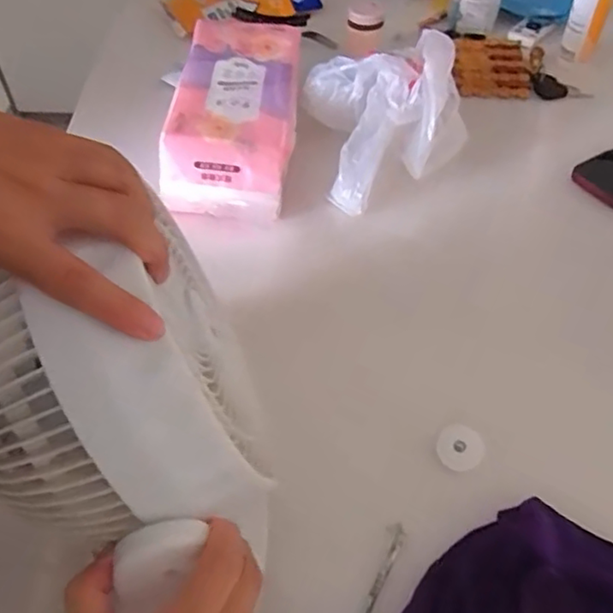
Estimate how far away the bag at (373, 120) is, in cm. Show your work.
Edges: (303, 103), (455, 56)
Physical size ~ 17.7 cm
Size in pixels = sqrt((455 - 303)**2 + (103 - 56)**2) = 159 px
Focal length ~ 630 px
Distance from the camera = focal length * physical size / size in pixels = 630 * 17.7 / 159 = 70.1 cm
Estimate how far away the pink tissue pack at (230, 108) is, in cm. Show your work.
Edges: (230, 20), (230, 217)
Physical size ~ 22.6 cm
Size in pixels = 217 - 20 = 197 px
Distance from the camera = focal length * physical size / size in pixels = 630 * 22.6 / 197 = 72.3 cm
